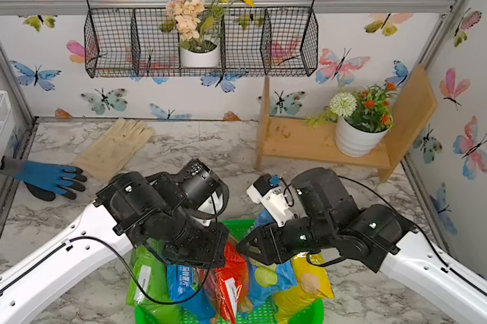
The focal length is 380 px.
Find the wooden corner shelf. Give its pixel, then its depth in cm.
(279, 136), 109.4 cm
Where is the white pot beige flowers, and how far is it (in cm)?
(199, 43), 91.4 cm
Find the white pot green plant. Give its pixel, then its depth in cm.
(363, 118), 97.8 cm
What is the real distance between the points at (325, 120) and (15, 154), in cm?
92.9
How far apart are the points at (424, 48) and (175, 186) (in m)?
0.923
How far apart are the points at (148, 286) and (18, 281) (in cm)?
32.7
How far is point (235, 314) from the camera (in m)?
0.643
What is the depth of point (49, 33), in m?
1.024
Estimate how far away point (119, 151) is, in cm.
114.6
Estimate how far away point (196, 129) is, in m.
1.213
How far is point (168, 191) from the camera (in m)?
0.517
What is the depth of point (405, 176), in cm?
110.1
